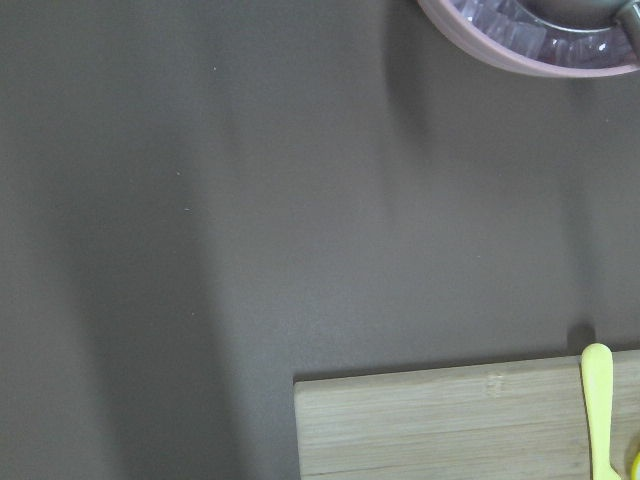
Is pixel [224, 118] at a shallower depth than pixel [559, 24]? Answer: no
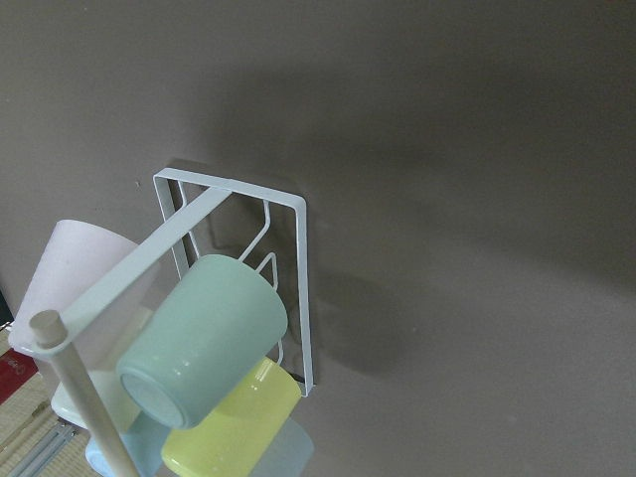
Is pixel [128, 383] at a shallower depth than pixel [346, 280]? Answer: yes
